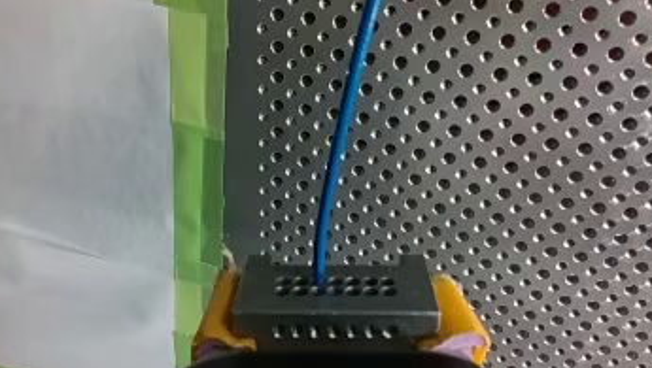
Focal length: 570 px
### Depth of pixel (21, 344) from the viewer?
~61.9 cm.

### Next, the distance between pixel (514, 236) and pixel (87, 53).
~33.0 cm.

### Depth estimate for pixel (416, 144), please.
~38.3 cm.

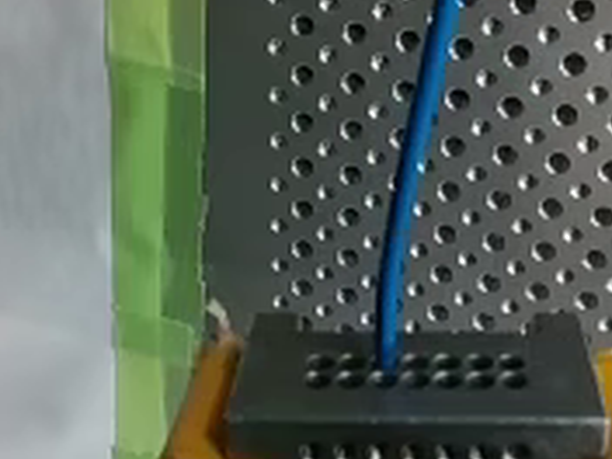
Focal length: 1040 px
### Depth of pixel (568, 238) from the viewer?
~40.5 cm.

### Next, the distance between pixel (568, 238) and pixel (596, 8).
~9.5 cm.

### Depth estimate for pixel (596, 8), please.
~35.2 cm.

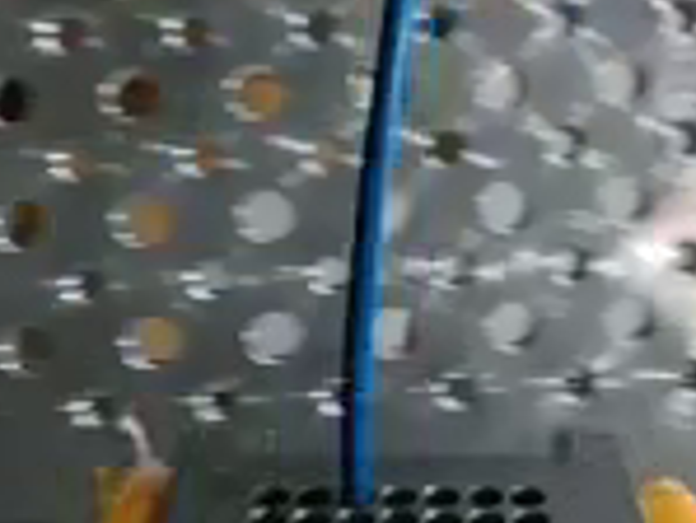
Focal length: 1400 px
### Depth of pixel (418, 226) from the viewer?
~23.0 cm.

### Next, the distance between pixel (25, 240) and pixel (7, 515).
~4.5 cm.

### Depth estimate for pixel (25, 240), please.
~22.6 cm.

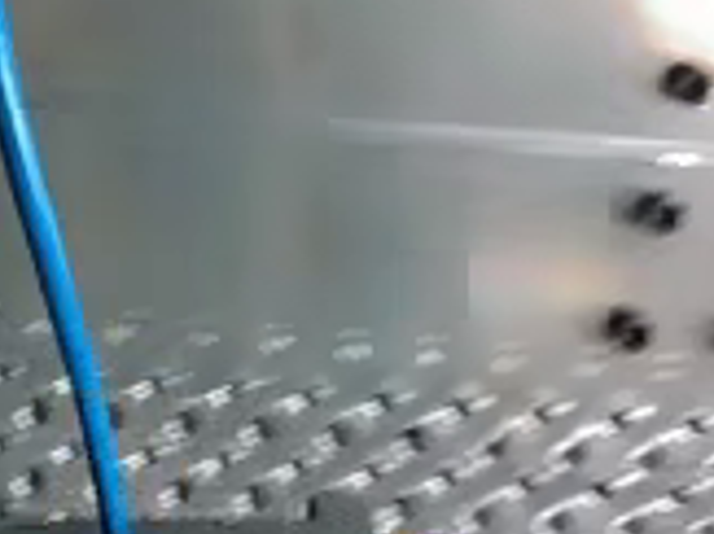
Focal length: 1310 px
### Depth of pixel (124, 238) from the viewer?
~32.4 cm.

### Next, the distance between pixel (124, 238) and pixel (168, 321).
~2.4 cm.

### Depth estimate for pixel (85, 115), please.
~31.4 cm.

